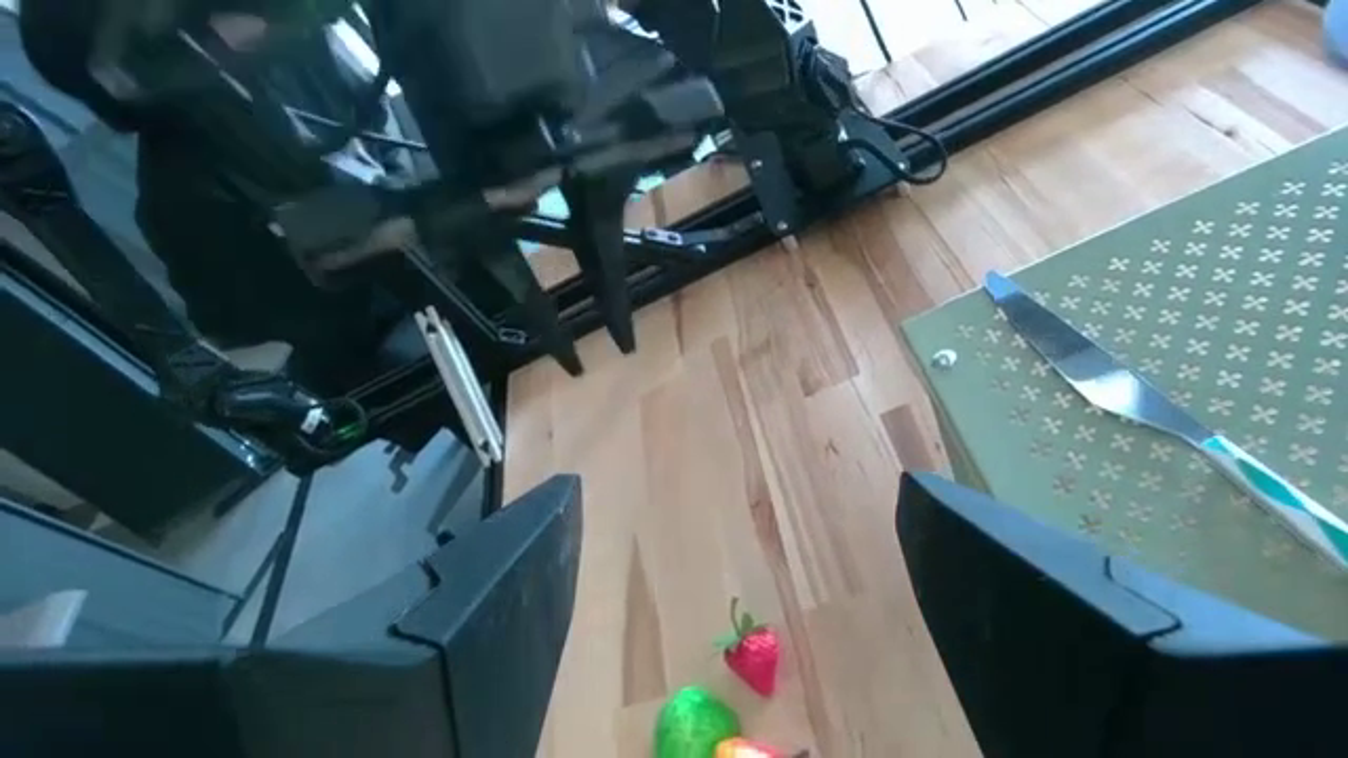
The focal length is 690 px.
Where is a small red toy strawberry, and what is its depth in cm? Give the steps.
Location: (750, 649)
Edge pixels: (732, 671), (769, 628)
Span in the image = sqrt((769 - 732)^2 + (671 - 628)^2) = 57 px
Actual span: about 3.2 cm
Depth = focal length * actual span / span in the image = 690 * 3.2 / 57 = 38.7 cm
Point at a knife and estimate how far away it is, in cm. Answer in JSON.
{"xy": [1102, 380], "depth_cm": 24.4}
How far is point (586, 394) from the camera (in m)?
0.614
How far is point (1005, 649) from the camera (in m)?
0.078
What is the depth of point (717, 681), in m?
0.403
